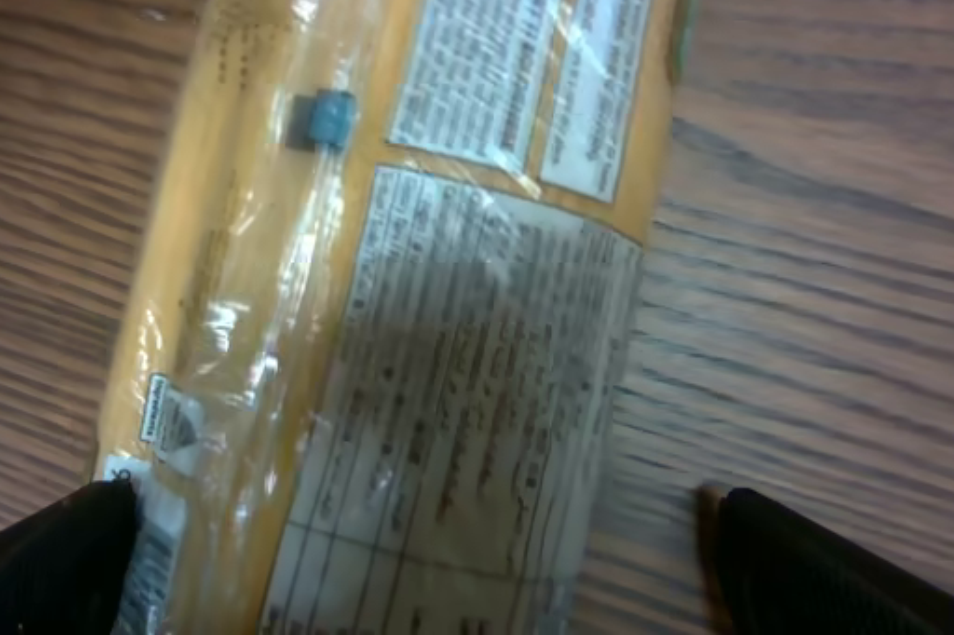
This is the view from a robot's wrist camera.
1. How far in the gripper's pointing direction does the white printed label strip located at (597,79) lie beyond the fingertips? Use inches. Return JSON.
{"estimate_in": 0.7}
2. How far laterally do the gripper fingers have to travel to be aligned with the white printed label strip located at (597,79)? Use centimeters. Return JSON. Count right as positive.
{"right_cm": 2.4}
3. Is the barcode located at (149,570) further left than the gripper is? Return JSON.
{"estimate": true}
